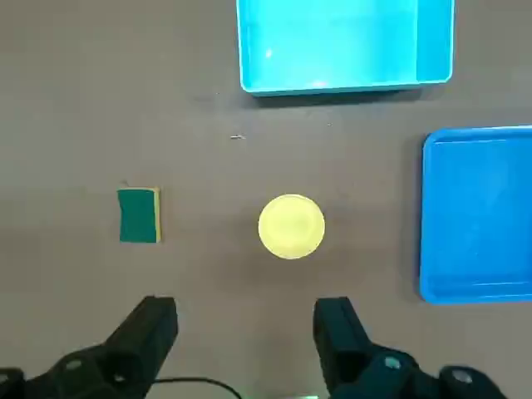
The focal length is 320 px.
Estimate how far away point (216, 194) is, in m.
0.612
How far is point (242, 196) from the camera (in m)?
0.612
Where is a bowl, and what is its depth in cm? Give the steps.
Location: (291, 227)
Opposite edges: (258, 226), (325, 226)
Size in the image = 325 - 258 = 67 px
Actual size ~ 12.2 cm
Distance = focal length * actual size / size in the image = 320 * 12.2 / 67 = 58.3 cm
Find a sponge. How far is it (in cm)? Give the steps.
Location: (138, 214)
Opposite edges: (138, 188), (139, 242)
Size in the image = sqrt((139 - 138)**2 + (242 - 188)**2) = 54 px
Actual size ~ 10.7 cm
Distance = focal length * actual size / size in the image = 320 * 10.7 / 54 = 63.4 cm
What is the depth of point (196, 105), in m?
0.586
